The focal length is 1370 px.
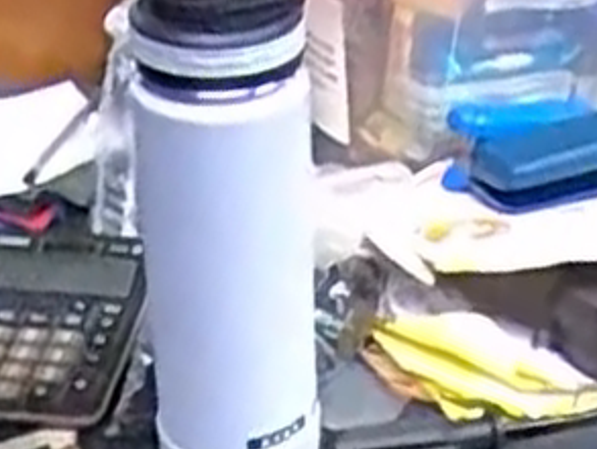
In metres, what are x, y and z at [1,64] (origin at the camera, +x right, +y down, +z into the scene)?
(-0.212, -0.115, 1.013)

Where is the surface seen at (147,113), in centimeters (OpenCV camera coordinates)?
(-6.0, -4.4, 55.8)

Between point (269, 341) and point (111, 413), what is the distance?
0.14 meters

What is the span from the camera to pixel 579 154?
2.730 feet

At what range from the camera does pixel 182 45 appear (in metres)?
0.54

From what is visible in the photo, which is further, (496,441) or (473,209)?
(473,209)

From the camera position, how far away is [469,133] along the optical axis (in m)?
0.90

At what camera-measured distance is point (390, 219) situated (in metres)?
0.83

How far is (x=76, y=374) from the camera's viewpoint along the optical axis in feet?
2.43

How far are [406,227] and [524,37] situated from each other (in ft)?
0.70

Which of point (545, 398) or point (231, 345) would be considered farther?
point (545, 398)

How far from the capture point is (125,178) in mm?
851

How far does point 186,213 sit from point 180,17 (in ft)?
0.28

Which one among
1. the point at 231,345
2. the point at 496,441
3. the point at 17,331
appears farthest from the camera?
the point at 17,331

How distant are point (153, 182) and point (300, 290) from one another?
0.08 m

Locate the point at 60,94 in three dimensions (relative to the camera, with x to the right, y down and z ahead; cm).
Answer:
(-17.1, -9.4, 101.4)

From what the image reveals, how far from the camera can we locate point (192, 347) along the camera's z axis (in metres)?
0.62

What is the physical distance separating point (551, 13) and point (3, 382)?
438 mm

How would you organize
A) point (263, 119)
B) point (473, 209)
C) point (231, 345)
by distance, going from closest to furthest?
point (263, 119) → point (231, 345) → point (473, 209)

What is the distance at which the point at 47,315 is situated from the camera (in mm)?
772

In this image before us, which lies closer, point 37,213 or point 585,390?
point 585,390

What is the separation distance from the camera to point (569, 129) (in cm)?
85.6

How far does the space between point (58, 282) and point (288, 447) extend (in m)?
0.21
